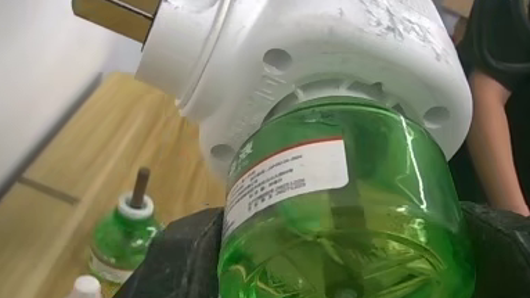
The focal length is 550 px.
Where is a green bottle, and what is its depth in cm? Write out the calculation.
Pixel: (348, 259)
Opposite edges: (224, 226), (464, 226)
Size in the image = 464 - 224 = 240 px
True size ~ 3.7 cm
Depth = focal length * true size / size in the image = 550 * 3.7 / 240 = 8.5 cm
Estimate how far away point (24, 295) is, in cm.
30.6
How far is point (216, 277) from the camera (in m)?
0.09
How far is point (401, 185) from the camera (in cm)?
8.1
